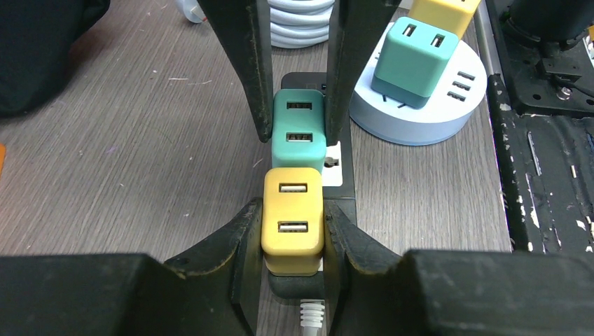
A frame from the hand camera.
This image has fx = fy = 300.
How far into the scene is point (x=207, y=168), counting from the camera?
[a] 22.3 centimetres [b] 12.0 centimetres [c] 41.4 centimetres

a

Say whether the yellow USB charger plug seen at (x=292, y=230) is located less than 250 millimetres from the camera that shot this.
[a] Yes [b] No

a

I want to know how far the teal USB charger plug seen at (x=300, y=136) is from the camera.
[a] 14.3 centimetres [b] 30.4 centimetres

a

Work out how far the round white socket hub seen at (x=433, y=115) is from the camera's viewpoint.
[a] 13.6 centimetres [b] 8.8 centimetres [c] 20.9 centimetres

c

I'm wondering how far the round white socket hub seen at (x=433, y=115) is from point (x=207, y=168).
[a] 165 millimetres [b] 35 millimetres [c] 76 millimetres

a

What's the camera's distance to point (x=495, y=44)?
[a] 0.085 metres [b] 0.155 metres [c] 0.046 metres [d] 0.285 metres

d

